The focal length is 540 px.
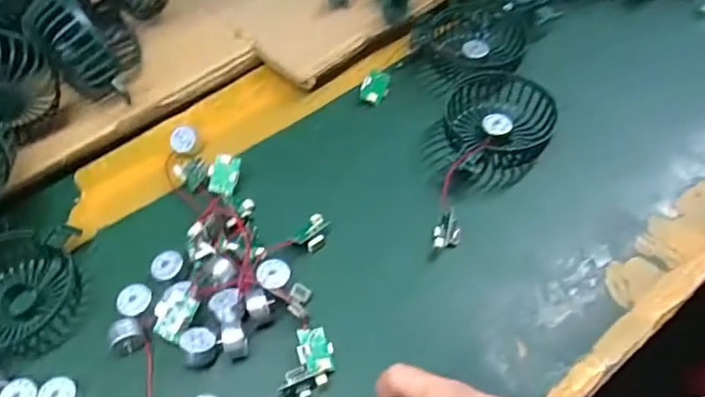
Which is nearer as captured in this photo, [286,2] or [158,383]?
[158,383]

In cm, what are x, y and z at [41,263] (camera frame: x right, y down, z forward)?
(-23.7, 5.0, 39.9)

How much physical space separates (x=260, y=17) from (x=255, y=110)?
0.408ft

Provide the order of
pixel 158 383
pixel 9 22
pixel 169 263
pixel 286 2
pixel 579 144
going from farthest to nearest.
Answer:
pixel 579 144 > pixel 286 2 > pixel 9 22 > pixel 169 263 > pixel 158 383

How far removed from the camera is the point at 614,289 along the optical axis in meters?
0.38

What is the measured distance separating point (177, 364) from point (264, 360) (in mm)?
57

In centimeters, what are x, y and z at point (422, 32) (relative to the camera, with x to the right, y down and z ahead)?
(6.7, -16.0, 53.3)

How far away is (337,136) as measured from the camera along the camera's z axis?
48.1cm

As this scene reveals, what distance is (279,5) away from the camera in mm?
576

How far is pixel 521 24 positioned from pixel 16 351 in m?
0.51

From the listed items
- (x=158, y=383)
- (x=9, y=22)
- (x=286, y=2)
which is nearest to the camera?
(x=158, y=383)

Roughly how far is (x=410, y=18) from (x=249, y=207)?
253 mm

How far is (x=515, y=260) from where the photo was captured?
79.6 cm

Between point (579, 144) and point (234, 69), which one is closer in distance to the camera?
point (234, 69)

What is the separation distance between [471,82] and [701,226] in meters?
0.21

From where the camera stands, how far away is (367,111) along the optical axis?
49.4 cm

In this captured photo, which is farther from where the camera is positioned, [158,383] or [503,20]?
[503,20]

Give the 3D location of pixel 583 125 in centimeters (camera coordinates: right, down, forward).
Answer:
(29.2, -9.2, 70.8)

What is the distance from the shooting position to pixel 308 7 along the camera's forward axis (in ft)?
1.88

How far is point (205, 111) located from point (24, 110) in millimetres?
149

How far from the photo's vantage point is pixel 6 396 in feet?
1.06

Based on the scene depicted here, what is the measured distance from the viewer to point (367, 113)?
493 mm

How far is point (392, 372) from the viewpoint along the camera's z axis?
0.902 ft
